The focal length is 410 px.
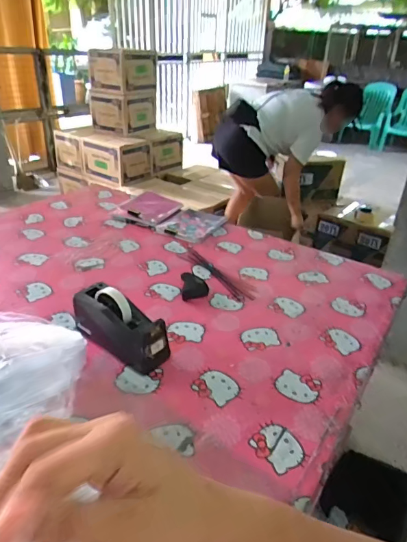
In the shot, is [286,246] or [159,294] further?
[286,246]

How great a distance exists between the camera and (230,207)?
258.0 cm

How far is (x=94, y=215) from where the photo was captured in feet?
4.598

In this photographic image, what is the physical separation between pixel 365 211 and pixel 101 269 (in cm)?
196.8

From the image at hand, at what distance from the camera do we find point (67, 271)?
1.069m

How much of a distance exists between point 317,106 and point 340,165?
58.2 cm

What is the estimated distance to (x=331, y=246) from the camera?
2.643 metres

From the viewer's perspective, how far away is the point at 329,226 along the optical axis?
103.43 inches

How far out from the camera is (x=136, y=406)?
0.709 metres

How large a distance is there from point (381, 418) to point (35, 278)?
1.422m

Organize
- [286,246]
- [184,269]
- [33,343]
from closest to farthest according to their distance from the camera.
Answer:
[33,343]
[184,269]
[286,246]

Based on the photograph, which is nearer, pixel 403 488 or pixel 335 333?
pixel 335 333

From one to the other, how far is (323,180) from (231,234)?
1.569 meters

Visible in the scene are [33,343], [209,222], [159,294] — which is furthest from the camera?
[209,222]

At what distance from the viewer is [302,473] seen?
617 mm

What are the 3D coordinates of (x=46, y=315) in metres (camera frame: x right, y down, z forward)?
(-0.344, 0.098, 0.907)

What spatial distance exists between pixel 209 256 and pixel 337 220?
168.9 cm

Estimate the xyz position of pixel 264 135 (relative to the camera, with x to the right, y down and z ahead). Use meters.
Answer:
(0.332, -0.745, 2.265)

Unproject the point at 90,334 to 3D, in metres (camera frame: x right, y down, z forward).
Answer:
(-0.225, 0.128, 0.825)

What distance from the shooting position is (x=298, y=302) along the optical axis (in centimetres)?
100.1

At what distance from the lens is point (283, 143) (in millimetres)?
2266

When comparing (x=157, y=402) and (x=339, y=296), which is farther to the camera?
(x=339, y=296)

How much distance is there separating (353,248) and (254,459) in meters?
2.308
